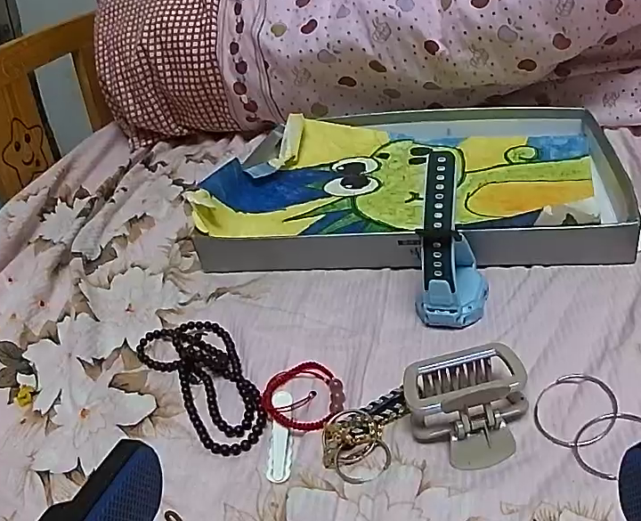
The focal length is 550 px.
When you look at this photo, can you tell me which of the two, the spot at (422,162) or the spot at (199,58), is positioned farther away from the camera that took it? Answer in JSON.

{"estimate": "spot at (199,58)"}

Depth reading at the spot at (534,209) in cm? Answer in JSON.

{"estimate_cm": 42.5}

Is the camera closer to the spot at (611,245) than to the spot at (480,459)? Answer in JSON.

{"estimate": false}

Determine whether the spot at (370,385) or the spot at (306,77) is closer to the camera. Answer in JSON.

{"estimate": "spot at (370,385)"}

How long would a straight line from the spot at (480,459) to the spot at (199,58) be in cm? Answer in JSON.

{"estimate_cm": 56.0}

